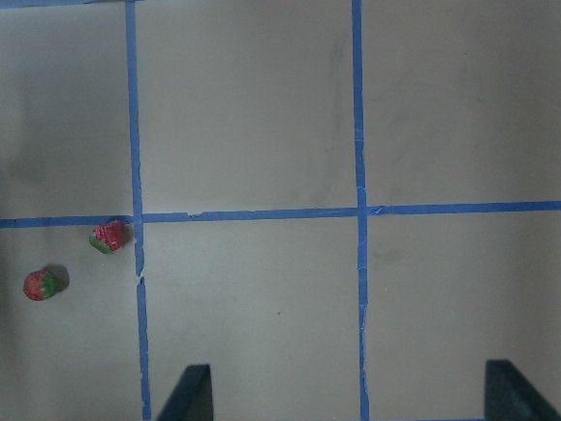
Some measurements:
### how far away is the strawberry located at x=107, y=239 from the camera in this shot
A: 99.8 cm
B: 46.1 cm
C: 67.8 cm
B

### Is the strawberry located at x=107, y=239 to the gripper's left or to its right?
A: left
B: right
A

